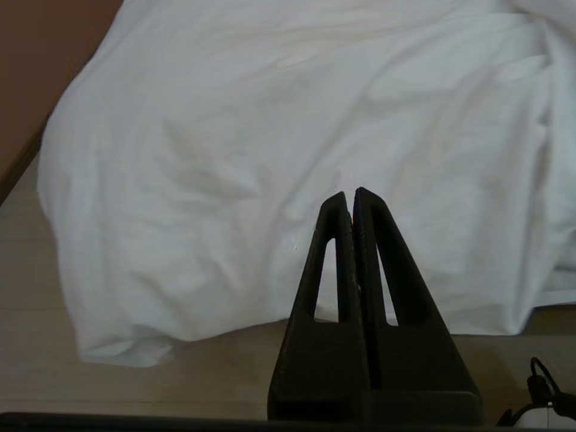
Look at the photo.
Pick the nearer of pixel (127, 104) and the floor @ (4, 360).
pixel (127, 104)

